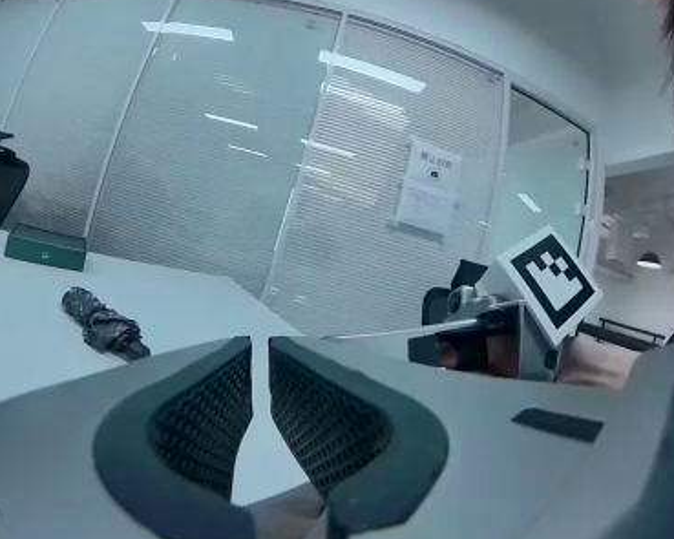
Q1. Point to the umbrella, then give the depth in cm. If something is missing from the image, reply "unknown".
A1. [103, 320], 40 centimetres

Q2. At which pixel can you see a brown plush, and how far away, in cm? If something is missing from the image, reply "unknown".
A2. unknown

